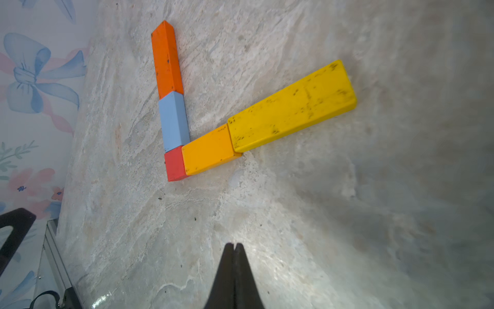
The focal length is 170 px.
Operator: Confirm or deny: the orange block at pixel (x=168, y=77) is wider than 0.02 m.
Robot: yes
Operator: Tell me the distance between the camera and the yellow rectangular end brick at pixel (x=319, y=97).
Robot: 0.116 m
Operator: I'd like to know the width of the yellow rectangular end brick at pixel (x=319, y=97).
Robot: 0.031 m
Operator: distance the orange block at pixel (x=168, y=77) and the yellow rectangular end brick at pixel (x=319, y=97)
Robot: 0.164 m
